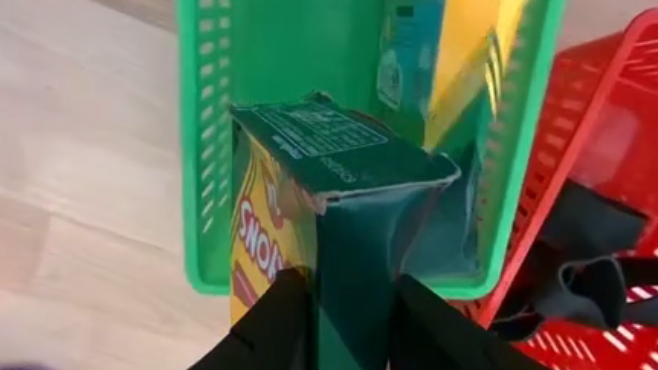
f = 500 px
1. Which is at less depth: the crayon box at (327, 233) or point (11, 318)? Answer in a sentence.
Comparing how far the crayon box at (327, 233) and point (11, 318) are from the camera, the nearer is the crayon box at (327, 233).
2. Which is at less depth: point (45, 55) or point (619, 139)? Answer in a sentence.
Comparing how far point (45, 55) and point (619, 139) are from the camera, the nearer is point (45, 55).
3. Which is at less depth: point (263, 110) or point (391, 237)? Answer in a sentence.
Comparing how far point (263, 110) and point (391, 237) are from the camera, the nearer is point (391, 237).
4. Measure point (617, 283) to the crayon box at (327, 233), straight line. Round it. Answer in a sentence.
Going straight from point (617, 283) to the crayon box at (327, 233) covers 18 centimetres.
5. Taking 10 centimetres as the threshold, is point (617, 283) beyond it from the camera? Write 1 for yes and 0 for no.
1
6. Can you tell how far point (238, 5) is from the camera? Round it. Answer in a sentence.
Relative to the camera, point (238, 5) sits at a depth of 20 centimetres.
